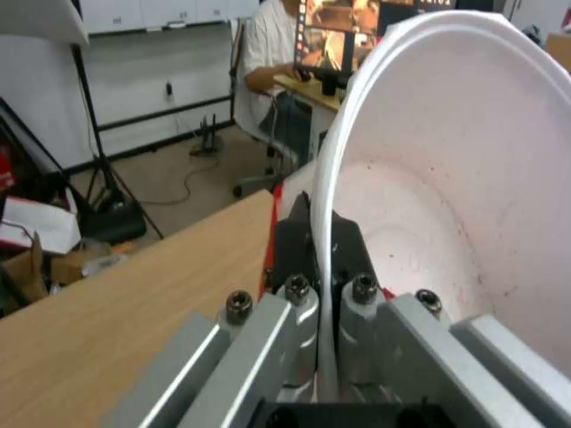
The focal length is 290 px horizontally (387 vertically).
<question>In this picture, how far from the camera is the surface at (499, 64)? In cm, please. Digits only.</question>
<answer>18</answer>
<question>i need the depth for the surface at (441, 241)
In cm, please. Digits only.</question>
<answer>23</answer>
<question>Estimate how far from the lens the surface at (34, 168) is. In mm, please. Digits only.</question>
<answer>2071</answer>
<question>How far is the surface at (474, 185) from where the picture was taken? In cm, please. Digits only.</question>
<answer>22</answer>
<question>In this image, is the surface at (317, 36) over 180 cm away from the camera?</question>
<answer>No</answer>
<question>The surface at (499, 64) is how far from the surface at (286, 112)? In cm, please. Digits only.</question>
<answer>170</answer>
